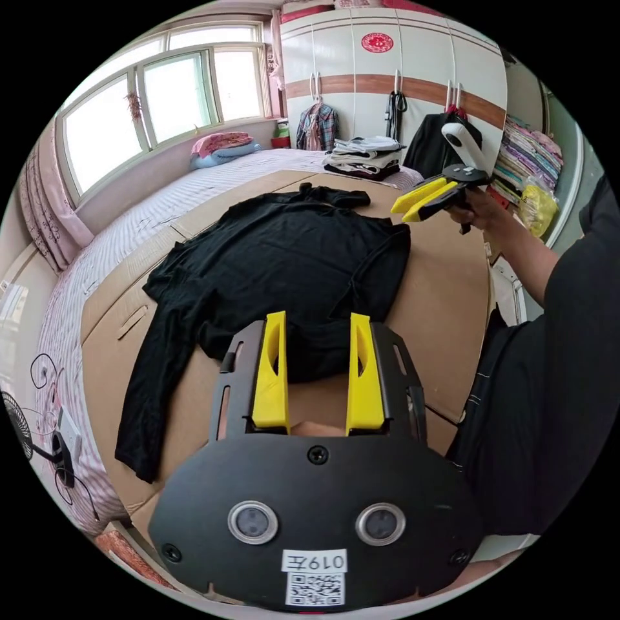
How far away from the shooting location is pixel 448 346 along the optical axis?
0.788 feet

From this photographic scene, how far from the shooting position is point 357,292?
0.293m

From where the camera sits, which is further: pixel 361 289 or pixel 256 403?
pixel 361 289

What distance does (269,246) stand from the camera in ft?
1.240

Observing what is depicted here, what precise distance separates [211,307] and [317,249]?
9.25 inches

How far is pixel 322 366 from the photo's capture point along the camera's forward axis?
0.231m

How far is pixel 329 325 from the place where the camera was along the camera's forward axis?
10.26 inches

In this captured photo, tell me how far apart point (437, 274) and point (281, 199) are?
501 mm

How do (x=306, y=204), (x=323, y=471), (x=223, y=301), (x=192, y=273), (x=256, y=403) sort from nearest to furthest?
(x=323, y=471), (x=256, y=403), (x=223, y=301), (x=192, y=273), (x=306, y=204)

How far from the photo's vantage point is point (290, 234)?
402mm

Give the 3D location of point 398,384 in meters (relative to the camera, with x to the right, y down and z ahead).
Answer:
(0.039, 0.032, 0.074)

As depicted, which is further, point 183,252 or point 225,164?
point 225,164

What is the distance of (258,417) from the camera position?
63mm

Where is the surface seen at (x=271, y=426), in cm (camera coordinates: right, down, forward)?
(-1.6, 4.3, 6.2)

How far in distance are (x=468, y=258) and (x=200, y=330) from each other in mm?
614

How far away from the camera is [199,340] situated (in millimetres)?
258

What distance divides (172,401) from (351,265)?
38.1cm

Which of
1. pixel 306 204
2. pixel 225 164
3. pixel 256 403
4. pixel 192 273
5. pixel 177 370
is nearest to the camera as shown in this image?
pixel 256 403

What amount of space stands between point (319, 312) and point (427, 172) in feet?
6.247

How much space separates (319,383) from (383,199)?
1.984ft

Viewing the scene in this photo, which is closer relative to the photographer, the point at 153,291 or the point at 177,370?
the point at 177,370

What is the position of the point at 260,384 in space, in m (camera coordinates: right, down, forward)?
(-0.023, 0.031, 0.075)

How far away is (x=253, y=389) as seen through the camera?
0.239 feet
